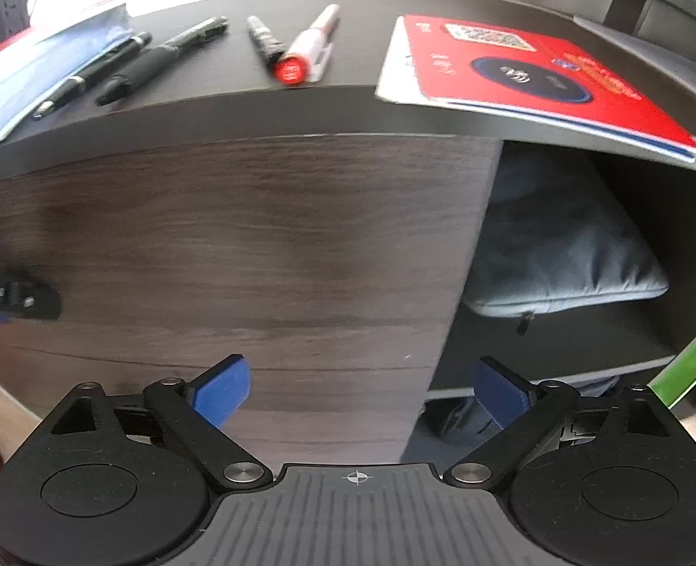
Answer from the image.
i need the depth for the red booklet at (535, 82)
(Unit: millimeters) ~121 millimeters
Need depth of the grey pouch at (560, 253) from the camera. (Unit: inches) ~13.8 inches
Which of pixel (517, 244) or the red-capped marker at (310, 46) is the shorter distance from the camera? The red-capped marker at (310, 46)
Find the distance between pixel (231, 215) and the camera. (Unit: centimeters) ~16.1 centimeters
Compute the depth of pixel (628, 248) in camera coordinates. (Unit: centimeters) ~34.6 centimeters
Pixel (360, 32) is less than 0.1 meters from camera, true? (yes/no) No
